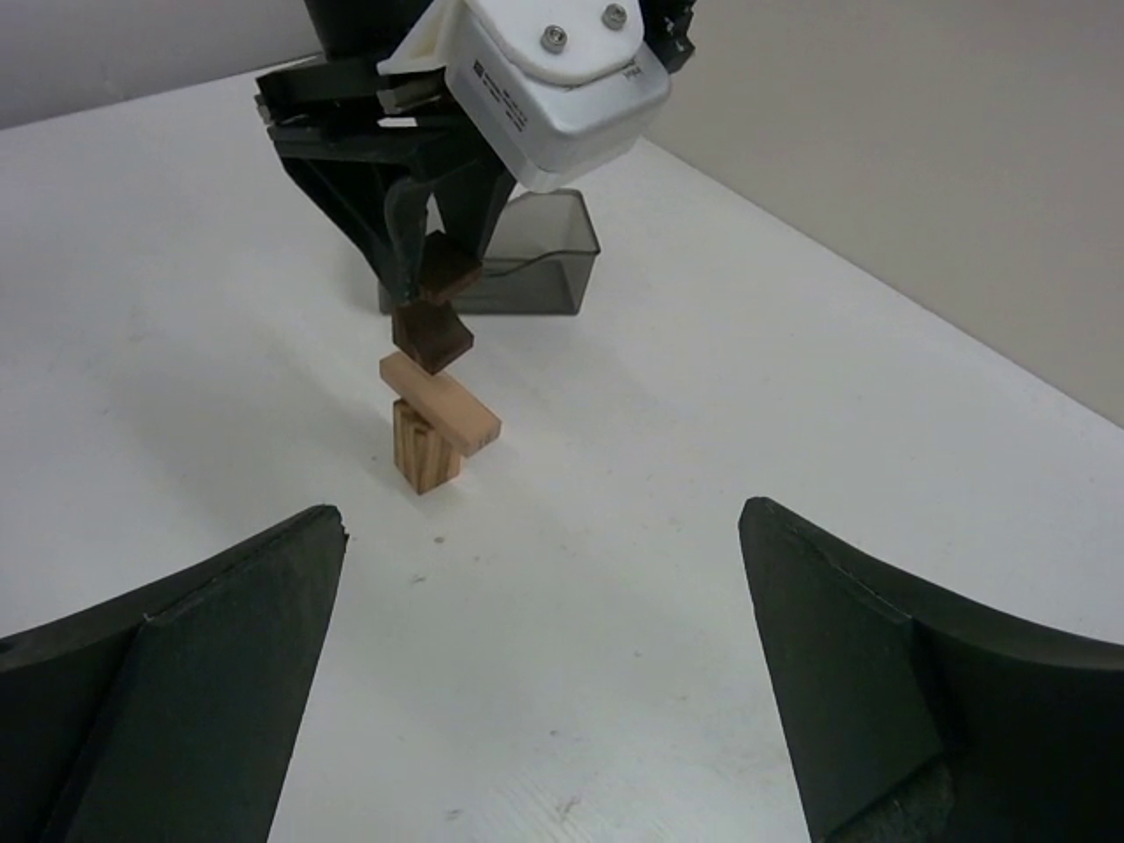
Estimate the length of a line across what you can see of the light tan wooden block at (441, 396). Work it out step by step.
Real span ~ 2.7 cm
Opposite edges: (422, 417), (456, 381)
Span in the image = sqrt((456 - 422)**2 + (417 - 381)**2) = 50 px
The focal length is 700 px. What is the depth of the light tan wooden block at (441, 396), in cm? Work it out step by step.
Distance = focal length * real span / span in the image = 700 * 2.7 / 50 = 37.8 cm
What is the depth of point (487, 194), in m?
0.279
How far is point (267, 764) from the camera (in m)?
0.111
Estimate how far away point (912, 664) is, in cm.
7.6
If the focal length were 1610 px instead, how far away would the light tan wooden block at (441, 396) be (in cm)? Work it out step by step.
Distance = focal length * real span / span in the image = 1610 * 2.7 / 50 = 86.9 cm
